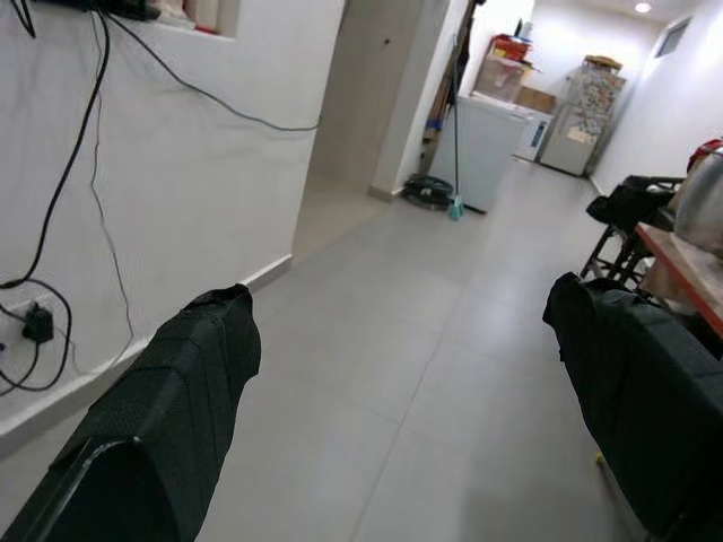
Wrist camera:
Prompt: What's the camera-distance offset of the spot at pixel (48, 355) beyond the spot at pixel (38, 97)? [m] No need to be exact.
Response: Approx. 0.21 metres

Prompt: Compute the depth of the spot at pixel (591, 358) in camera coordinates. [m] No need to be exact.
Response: Approx. 0.09 metres

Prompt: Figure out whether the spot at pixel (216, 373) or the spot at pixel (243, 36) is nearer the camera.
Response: The spot at pixel (216, 373)

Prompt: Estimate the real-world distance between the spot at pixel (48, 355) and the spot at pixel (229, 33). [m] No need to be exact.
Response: Approx. 0.78 metres

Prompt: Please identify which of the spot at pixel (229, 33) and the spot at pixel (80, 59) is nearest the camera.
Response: The spot at pixel (80, 59)

